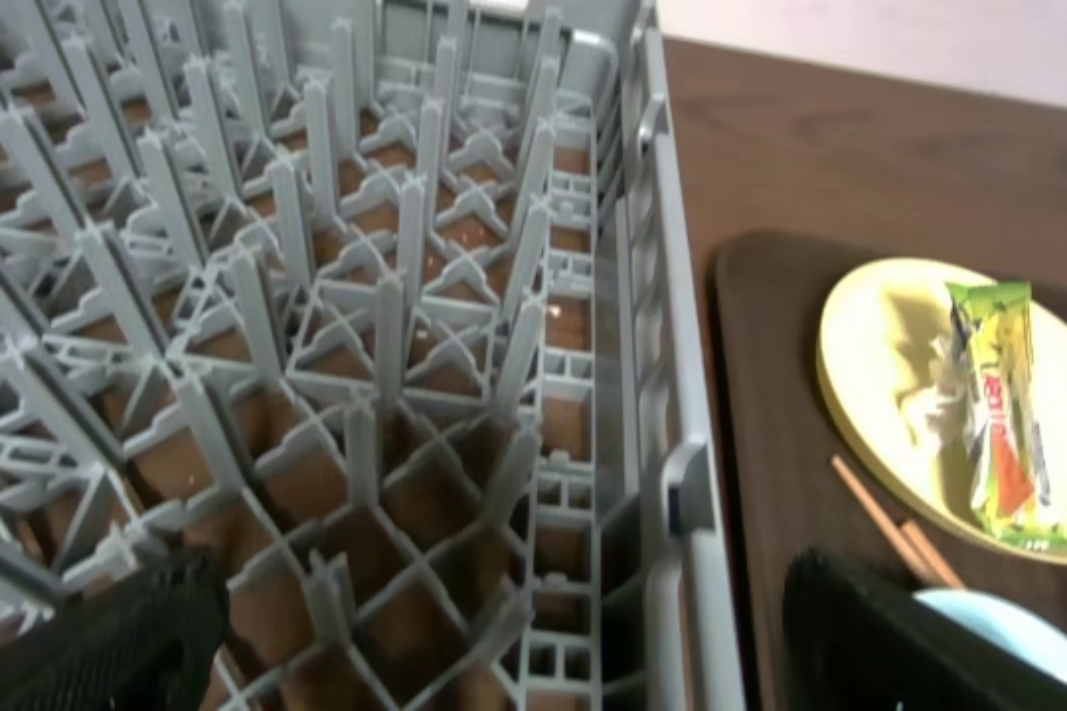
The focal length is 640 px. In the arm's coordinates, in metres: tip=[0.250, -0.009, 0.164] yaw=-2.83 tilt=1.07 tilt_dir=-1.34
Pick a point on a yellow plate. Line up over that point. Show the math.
Yellow plate: at (886, 313)
Where the gripper would land: (421, 708)
Gap right in the image: about 0.257 m
Gap up in the image: about 0.211 m
Image right, in the arm's axes = (cos(yaw), sin(yaw)) = (cos(-2.83), sin(-2.83)) = (-0.952, -0.307)
Image up, in the arm's axes = (-sin(yaw), cos(yaw)) = (0.307, -0.952)
Move = gap right * image right + gap up * image up = 0.257 * (-0.952, -0.307) + 0.211 * (0.307, -0.952) = (-0.180, -0.280) m
Target = tip + move = (0.250, -0.009) + (-0.180, -0.280) = (0.070, -0.289) m
Length of the move = sqrt((-0.180)^2 + (-0.280)^2) = 0.333 m
Lined up before moving (within 0.02 m)? 0.333 >= 0.02, so no
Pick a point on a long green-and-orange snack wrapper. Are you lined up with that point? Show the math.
Long green-and-orange snack wrapper: at (992, 352)
Where the gripper would land: (421, 708)
Gap right in the image: about 0.272 m
Gap up in the image: about 0.159 m
Image right, in the arm's axes = (cos(yaw), sin(yaw)) = (cos(-2.83), sin(-2.83)) = (-0.952, -0.307)
Image up, in the arm's axes = (-sin(yaw), cos(yaw)) = (0.307, -0.952)
Move = gap right * image right + gap up * image up = 0.272 * (-0.952, -0.307) + 0.159 * (0.307, -0.952) = (-0.210, -0.235) m
Target = tip + move = (0.250, -0.009) + (-0.210, -0.235) = (0.040, -0.244) m
Length of the move = sqrt((-0.210)^2 + (-0.235)^2) = 0.315 m
Lined up (within 0.02 m)? 0.315 >= 0.02, so no
